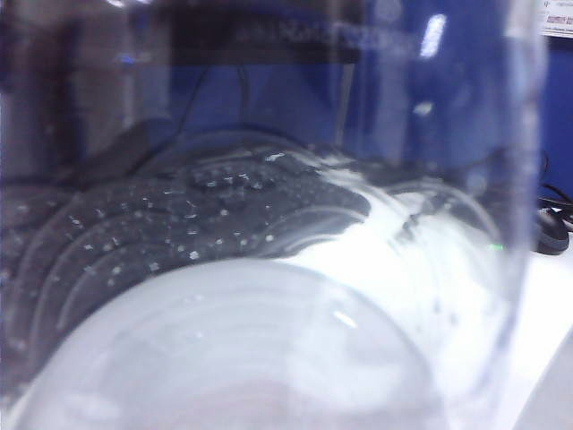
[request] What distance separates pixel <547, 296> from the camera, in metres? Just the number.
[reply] 0.322
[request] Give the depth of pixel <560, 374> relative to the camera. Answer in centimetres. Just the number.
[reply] 24.9
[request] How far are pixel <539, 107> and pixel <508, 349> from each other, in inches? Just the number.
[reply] 16.1
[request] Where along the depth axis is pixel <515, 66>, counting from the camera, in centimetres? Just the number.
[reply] 53.8
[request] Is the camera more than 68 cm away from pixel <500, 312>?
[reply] no
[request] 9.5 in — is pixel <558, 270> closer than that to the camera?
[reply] no
